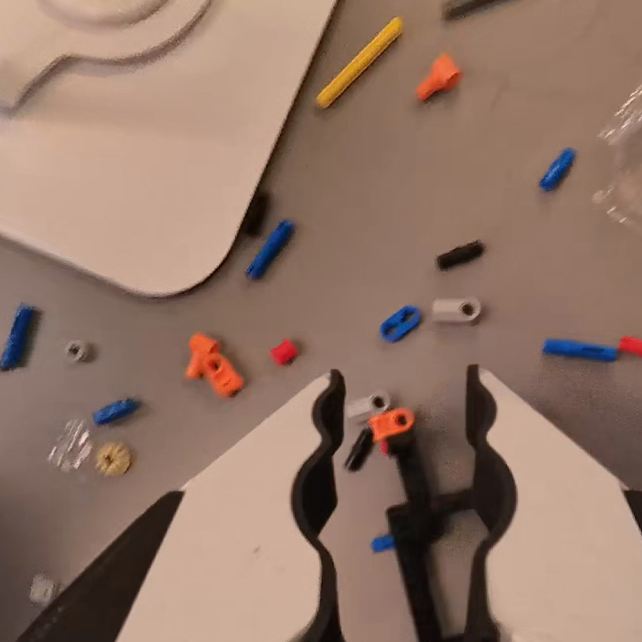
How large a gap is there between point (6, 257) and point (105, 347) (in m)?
0.054

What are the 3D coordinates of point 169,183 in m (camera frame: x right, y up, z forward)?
(-0.053, 0.046, 0.233)

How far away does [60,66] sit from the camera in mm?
254

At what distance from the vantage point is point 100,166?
0.241 meters

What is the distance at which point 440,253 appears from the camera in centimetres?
20.5

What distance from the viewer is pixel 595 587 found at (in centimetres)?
6.5

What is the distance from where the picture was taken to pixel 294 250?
21.9 centimetres

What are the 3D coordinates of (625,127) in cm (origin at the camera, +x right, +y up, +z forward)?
(10.7, 6.5, 19.8)

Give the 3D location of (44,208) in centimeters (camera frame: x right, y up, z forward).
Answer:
(-10.1, 3.7, 24.3)

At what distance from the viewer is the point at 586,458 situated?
91 mm

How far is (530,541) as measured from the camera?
0.244 feet

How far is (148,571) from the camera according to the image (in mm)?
77

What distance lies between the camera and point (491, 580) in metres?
0.068
